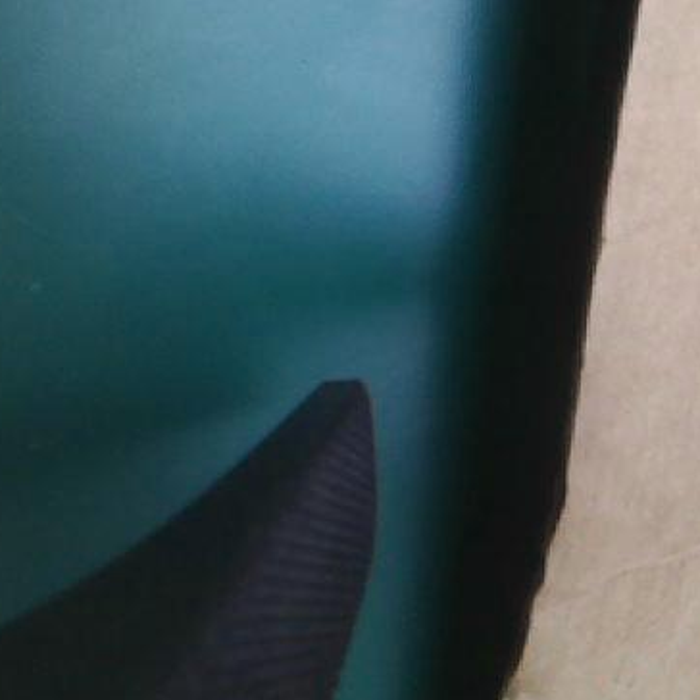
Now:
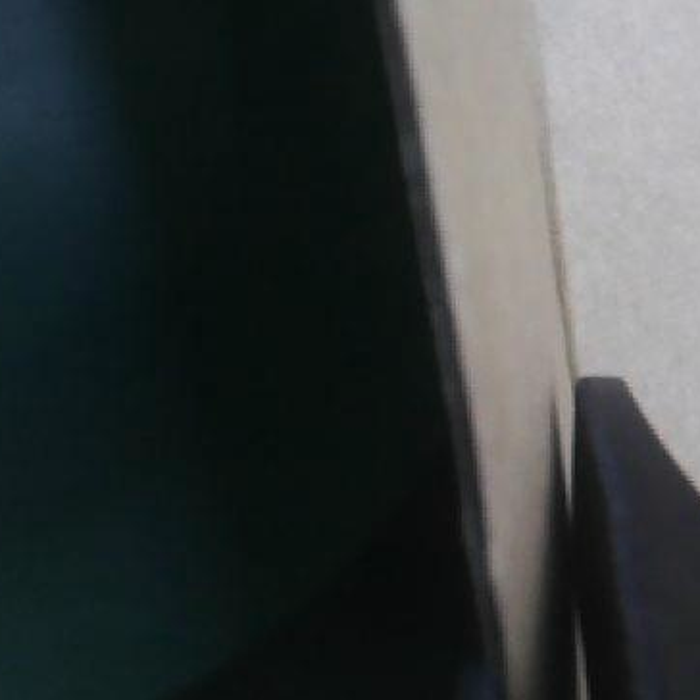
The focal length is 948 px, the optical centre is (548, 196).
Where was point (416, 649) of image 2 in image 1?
on the gripper
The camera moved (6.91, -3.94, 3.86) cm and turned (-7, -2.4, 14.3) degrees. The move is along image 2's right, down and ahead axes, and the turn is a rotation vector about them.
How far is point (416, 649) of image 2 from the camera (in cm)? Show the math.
Same point in image 1: it moves with the camera, so can't triangulate
Depth by eye ≈ 6.4 cm
